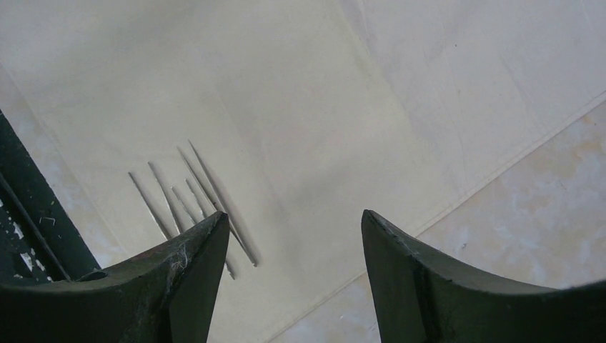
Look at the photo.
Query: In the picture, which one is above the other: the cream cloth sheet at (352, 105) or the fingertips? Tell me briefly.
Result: In the picture, the cream cloth sheet at (352, 105) is above the fingertips.
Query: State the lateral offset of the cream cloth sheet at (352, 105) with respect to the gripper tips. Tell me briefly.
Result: That's 0.053 m right.
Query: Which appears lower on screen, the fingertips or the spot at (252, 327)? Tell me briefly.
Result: The spot at (252, 327) is lower in the image.
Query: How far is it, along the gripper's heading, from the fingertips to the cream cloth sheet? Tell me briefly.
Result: Around 0.168 m forward.
